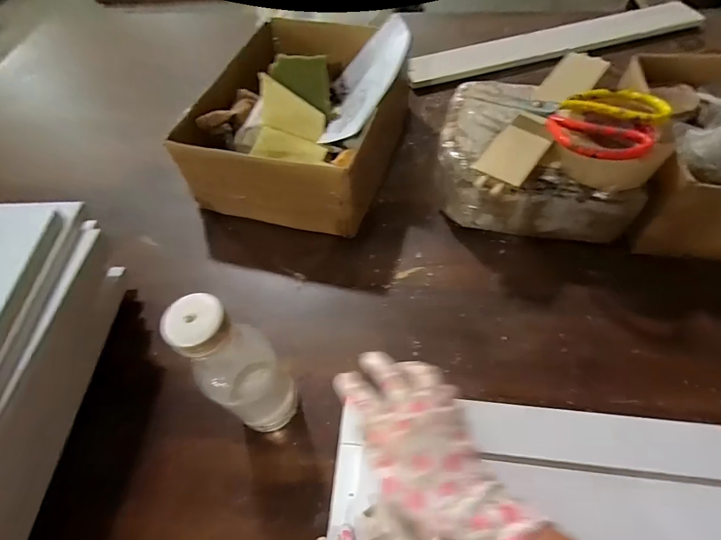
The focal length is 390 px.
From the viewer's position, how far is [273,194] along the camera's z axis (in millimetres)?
485

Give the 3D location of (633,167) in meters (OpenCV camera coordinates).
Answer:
(0.287, -0.108, 0.415)

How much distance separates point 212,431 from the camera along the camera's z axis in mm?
388

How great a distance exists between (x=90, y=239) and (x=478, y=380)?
1.374 feet

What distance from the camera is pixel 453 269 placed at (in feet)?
1.605

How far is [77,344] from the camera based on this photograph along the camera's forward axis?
0.375 m

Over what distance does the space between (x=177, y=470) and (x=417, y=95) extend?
0.645 metres

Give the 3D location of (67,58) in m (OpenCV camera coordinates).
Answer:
(-0.725, -0.524, 0.957)

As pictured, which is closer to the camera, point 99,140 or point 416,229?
point 416,229

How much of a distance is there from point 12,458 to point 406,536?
0.318 meters

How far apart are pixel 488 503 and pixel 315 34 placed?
640mm

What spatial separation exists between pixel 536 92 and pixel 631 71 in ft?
0.398

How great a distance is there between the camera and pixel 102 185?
1034 mm

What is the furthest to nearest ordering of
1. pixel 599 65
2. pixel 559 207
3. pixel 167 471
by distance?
pixel 599 65 → pixel 559 207 → pixel 167 471

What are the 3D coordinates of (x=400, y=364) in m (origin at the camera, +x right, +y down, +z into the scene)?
(0.036, 0.085, 0.351)

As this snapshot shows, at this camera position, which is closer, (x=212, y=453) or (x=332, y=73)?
(x=212, y=453)

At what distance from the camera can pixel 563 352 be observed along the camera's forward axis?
0.432 metres

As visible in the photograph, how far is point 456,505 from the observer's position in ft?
0.854

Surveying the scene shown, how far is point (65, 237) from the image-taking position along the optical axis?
1.181 ft

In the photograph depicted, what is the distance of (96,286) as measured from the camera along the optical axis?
0.405m

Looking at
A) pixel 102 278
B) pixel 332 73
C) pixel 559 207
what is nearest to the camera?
pixel 102 278

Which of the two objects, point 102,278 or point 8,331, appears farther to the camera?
point 102,278

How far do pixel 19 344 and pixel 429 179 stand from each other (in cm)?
49.8
